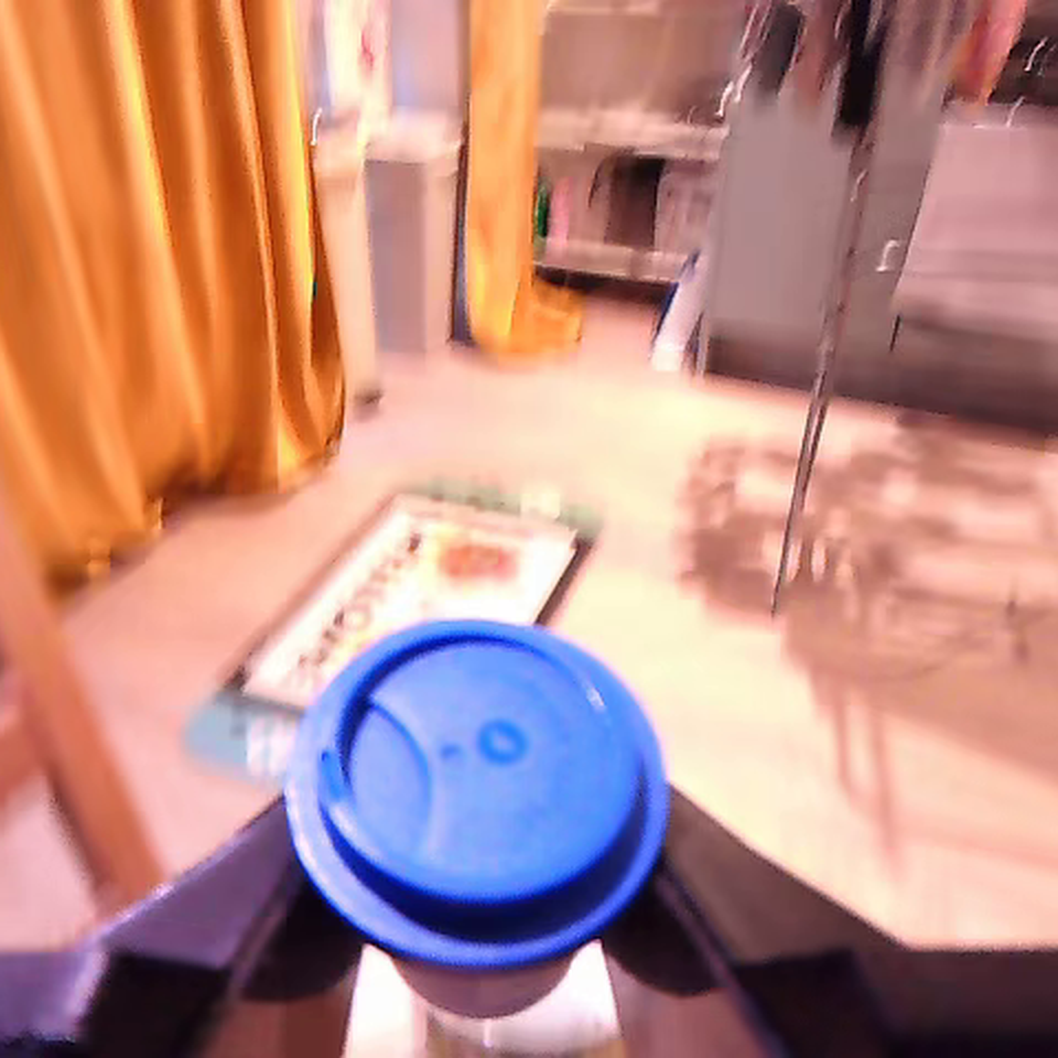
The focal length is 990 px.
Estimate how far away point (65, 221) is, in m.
1.457
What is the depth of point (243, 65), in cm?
162.7
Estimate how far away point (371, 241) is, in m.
2.363
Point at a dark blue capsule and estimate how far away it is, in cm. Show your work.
Position in the image: (479, 807)
Endpoints: (346, 665), (607, 927)
Apparent size = √((607 - 346)² + (927 - 665)²) = 370 px
True size ≈ 3.5 cm
Depth = focal length × true size / apparent size = 990 × 3.5 / 370 = 9.4 cm
